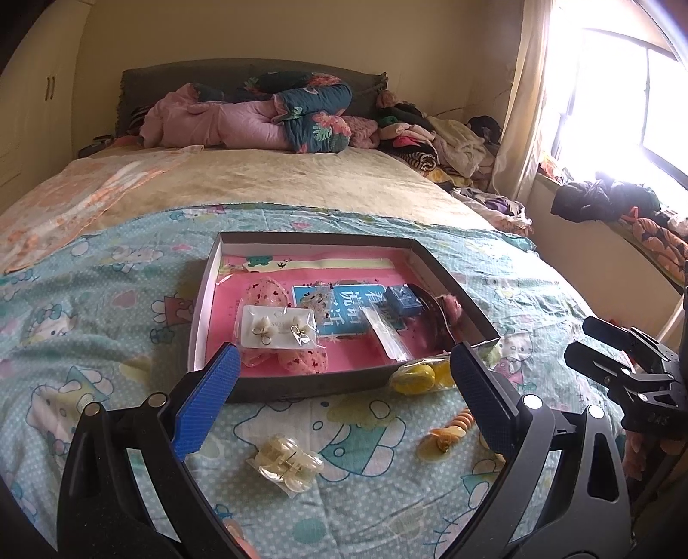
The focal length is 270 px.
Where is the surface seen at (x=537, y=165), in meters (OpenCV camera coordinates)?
(1.433, -0.801, 1.447)

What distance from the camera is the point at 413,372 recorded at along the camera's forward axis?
0.639 ft

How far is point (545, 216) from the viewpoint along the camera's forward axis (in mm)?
1434

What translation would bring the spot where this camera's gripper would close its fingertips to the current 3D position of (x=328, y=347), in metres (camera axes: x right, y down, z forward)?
(-0.014, 0.037, 0.120)

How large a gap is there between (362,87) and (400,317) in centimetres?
206.2

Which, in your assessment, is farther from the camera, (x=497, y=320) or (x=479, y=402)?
(x=497, y=320)

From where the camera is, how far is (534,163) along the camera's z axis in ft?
4.710

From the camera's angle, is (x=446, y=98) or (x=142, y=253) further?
(x=446, y=98)

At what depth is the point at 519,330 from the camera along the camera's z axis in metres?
0.308

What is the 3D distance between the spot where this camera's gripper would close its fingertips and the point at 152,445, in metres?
0.100

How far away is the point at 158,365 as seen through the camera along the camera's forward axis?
18.5cm

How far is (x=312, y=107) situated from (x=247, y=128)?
0.338 meters

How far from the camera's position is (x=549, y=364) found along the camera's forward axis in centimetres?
26.0

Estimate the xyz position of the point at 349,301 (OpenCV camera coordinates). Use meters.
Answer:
(0.008, 0.033, 0.312)

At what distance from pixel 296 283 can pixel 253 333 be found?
129mm

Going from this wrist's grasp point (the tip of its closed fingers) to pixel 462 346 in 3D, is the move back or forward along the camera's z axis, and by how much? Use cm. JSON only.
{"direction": "back", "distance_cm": 3.0}

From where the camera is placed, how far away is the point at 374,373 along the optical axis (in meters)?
0.199

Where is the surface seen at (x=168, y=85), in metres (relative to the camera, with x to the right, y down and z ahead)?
(-1.280, -1.380, 1.250)

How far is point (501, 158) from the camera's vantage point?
5.122ft

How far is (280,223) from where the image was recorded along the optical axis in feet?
1.507

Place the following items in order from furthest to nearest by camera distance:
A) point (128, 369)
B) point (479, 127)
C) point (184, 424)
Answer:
1. point (479, 127)
2. point (128, 369)
3. point (184, 424)

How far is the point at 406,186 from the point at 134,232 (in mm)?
848

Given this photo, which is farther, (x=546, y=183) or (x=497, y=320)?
(x=546, y=183)

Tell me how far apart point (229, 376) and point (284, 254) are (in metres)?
0.284

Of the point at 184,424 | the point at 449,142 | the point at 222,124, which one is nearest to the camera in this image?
the point at 184,424

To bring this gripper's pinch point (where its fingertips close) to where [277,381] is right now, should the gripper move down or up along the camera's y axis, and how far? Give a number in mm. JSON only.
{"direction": "down", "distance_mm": 42}

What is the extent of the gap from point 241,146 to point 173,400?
4.025ft
